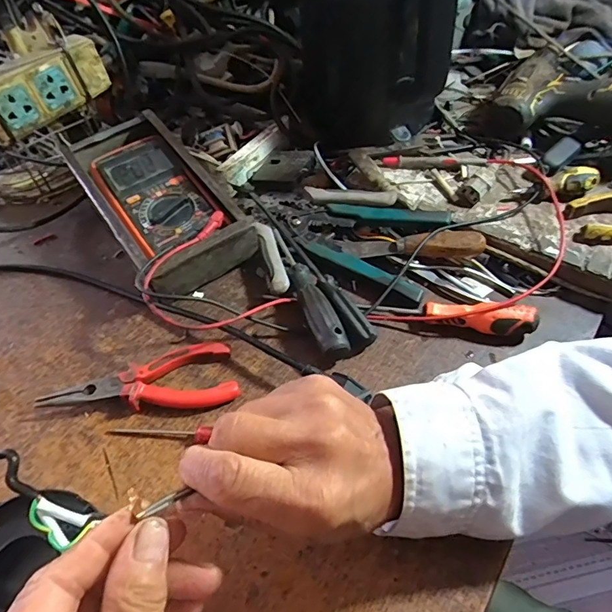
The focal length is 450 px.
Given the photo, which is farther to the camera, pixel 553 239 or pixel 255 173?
pixel 255 173

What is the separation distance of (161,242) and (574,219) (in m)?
0.407

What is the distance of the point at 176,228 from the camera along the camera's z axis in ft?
1.389

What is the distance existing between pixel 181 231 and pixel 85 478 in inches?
8.65

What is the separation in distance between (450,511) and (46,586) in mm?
192

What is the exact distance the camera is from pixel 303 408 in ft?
0.746

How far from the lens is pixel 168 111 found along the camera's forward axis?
553 mm

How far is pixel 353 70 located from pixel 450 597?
0.495 meters

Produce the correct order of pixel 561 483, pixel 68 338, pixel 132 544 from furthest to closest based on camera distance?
pixel 68 338, pixel 561 483, pixel 132 544

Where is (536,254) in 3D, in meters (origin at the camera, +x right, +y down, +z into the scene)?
(0.219, -0.049, 0.430)

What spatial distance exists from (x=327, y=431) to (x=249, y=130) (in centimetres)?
42.9

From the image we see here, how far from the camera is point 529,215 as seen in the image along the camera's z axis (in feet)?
1.506

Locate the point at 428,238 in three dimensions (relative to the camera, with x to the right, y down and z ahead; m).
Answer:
(0.118, -0.066, 0.437)

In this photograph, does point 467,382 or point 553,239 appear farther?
point 553,239

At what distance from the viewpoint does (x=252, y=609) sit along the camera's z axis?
267 millimetres

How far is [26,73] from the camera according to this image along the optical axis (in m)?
0.431

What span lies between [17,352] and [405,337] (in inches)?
13.16

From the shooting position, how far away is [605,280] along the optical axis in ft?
1.346

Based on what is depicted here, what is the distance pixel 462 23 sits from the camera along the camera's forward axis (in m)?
0.695

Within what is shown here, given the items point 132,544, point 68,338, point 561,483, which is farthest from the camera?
point 68,338

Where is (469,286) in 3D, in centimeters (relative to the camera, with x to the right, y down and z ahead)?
(15.9, -1.9, 44.0)

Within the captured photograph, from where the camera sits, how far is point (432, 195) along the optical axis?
487mm

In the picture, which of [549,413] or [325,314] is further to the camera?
[325,314]
